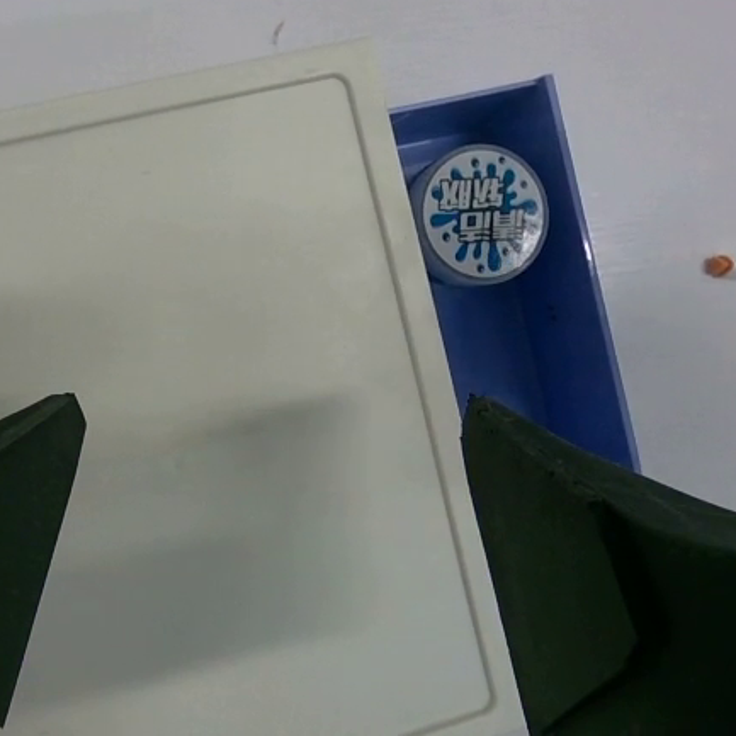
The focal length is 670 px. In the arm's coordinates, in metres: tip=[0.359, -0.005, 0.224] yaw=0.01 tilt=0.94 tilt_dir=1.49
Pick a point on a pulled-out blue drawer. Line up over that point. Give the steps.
Pulled-out blue drawer: at (529, 344)
Where the gripper would land: (252, 401)
Error right in the picture ≈ 0.166 m
Error up in the picture ≈ 0.022 m
Picture right, in the arm's axes = (cos(yaw), sin(yaw)) = (cos(0.01), sin(0.01)) = (1.000, 0.010)
Picture up, in the arm's axes = (-sin(yaw), cos(yaw)) = (-0.010, 1.000)
Move = error right · picture right + error up · picture up = 0.166 · (1.000, 0.010) + 0.022 · (-0.010, 1.000) = (0.166, 0.024) m
New position = tip + move = (0.359, -0.005) + (0.166, 0.024) = (0.525, 0.019) m
Length of the move = √(0.166² + 0.024²) = 0.168 m
Already lined up (within 0.02 m)? 0.168 ≥ 0.02, so no
